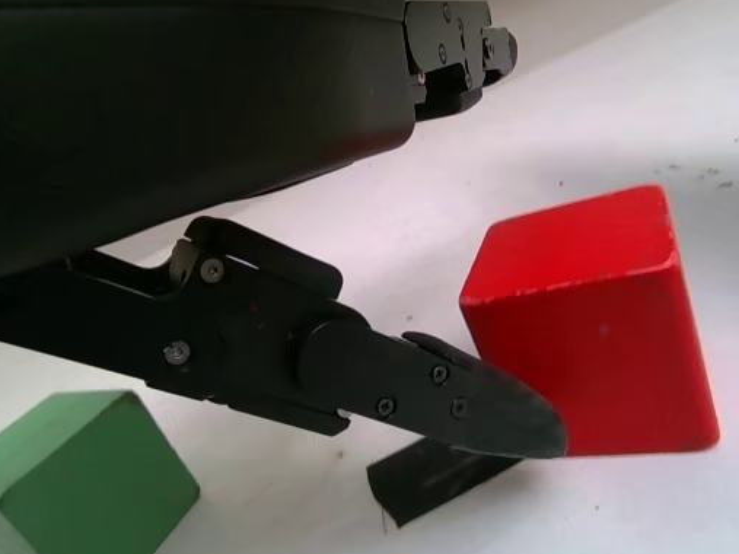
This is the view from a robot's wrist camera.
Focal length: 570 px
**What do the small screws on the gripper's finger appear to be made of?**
They appear to be metal.

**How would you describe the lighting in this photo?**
Bright, with soft shadows.

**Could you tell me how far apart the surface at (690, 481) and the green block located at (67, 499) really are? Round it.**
roughly 15 cm

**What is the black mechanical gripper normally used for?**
It is normally used for grasping and moving objects.

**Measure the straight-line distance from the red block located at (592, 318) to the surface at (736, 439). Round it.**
roughly 4 cm

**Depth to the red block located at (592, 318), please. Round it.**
roughly 12 cm

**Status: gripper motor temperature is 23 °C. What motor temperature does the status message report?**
23 °C.

